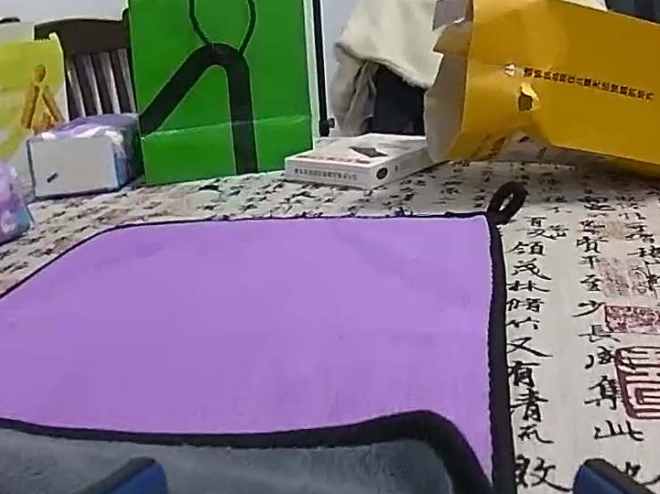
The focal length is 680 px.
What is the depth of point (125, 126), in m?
0.642
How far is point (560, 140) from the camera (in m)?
0.482
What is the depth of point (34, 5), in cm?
104.2
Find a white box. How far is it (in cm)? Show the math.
Pixel: (373, 159)
Opposite edges: (286, 161), (432, 161)
Size in pixels = 432 - 286 = 146 px
Physical size ≈ 13.5 cm
Depth = focal length * physical size / size in pixels = 680 * 13.5 / 146 = 62.9 cm
